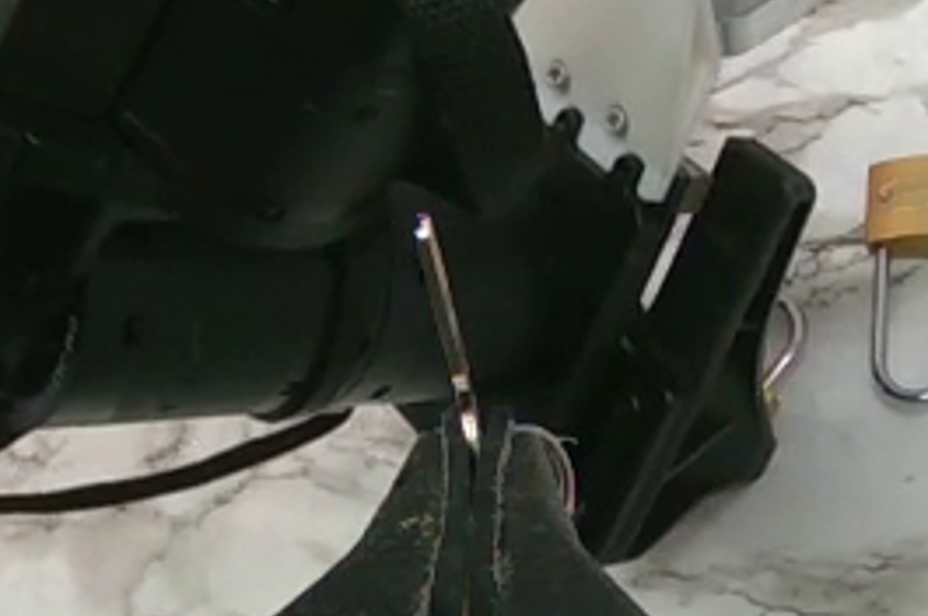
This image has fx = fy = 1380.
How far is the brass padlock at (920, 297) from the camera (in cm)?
39.4
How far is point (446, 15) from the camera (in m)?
0.185
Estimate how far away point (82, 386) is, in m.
0.219
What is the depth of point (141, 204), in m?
0.202
